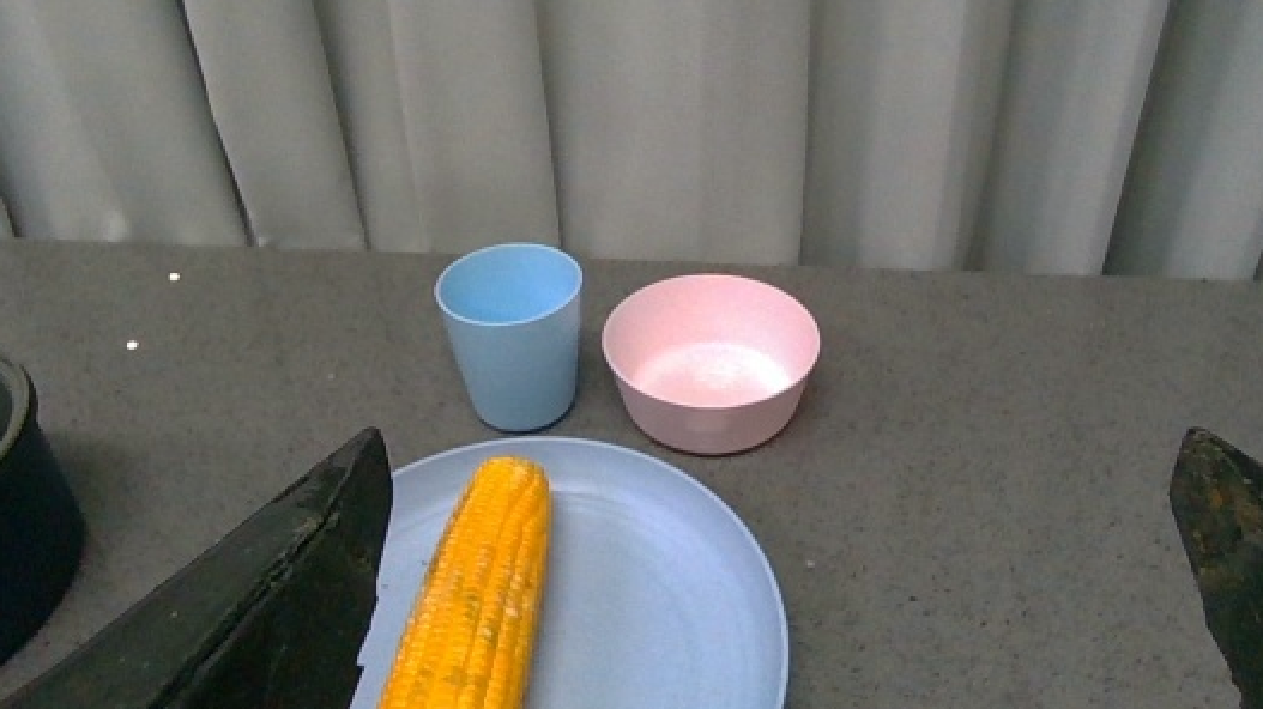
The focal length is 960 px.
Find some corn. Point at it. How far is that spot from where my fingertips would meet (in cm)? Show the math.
Where the fingertips would meet: pixel (759, 453), depth ≈ 10.0 cm
Corn: pixel (468, 623), depth ≈ 36.1 cm
Forward = object depth − fingertip depth = 36.1 − 10.0 = 26.1 cm
Right of the fingertips ≈ -9.0 cm
Down from the fingertips ≈ 12.4 cm
Straight-line distance = √(forward² + right² + down²) = √(26.1² + (-9.0)² + 12.4²) = 30.3 cm
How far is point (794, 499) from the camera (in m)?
0.48
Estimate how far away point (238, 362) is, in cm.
58.7
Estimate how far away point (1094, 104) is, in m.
0.61
